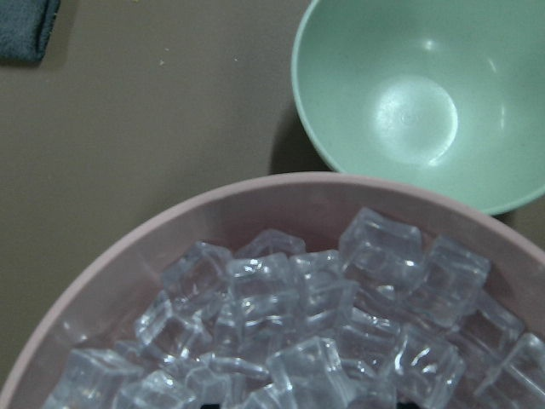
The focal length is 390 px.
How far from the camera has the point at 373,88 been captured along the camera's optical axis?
8.99 inches

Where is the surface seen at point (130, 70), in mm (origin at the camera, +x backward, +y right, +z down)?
(-247, -90, -84)

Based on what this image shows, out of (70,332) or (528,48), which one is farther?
(528,48)

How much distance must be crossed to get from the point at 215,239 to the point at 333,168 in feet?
0.19

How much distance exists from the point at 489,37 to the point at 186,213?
0.19 meters

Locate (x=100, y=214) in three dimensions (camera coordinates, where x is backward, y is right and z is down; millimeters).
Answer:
(-229, -100, 6)

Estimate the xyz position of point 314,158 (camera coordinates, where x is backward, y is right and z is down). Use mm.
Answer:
(-230, 24, -26)

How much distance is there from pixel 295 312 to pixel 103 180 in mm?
156

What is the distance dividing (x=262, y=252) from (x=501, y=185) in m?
0.12

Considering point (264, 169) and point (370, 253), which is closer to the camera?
point (370, 253)

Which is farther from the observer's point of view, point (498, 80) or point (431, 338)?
point (498, 80)

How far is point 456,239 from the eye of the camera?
13.0cm

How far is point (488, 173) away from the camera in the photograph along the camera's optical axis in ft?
0.65

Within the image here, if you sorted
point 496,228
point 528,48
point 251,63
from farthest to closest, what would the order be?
point 251,63 → point 528,48 → point 496,228

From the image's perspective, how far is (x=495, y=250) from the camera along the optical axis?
128 millimetres

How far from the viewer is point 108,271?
0.441ft

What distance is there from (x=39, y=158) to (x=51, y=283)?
0.08 meters

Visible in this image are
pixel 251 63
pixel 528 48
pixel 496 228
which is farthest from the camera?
pixel 251 63

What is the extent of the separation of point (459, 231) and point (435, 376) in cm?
4.7

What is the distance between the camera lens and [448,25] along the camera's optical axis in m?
0.22

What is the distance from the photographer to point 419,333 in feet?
0.42

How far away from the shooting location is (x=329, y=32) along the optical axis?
201mm

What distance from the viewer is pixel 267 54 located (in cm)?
24.5
